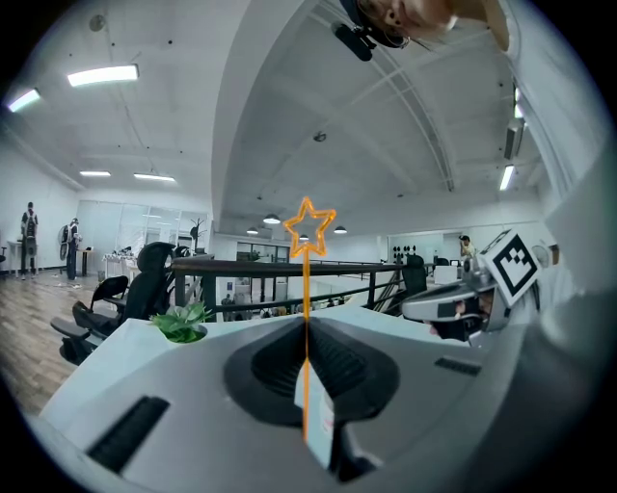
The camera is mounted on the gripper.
The estimated depth of the spot at 200,177 from the camera is 3.58 metres.
Between the spot at 304,181 and the spot at 358,280, the lens is nearest to the spot at 304,181.
As far as I can tell, the spot at 242,152 is 2.85 metres from the camera.
Comparing the spot at 432,194 with the spot at 347,211, the nearer to the camera is the spot at 432,194.
In the real scene, the spot at 432,194 and the spot at 358,280 are separated by 4.38 metres, point to point.
Along the camera's viewing axis, the spot at 178,200 is 3.50 metres out.
